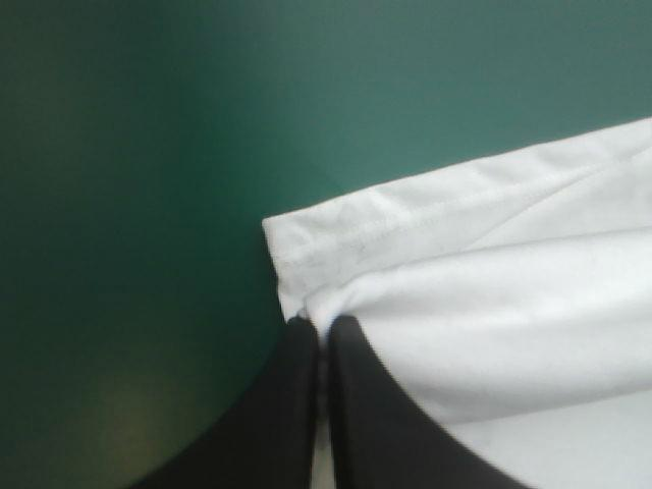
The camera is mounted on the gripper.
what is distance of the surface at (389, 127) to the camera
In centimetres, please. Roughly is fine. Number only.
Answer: 21
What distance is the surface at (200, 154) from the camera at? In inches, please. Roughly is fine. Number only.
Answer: 8
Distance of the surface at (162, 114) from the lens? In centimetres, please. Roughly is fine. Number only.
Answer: 22
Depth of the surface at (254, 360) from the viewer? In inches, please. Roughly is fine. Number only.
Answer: 8
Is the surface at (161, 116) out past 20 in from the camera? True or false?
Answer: False
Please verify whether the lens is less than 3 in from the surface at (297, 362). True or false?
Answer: False
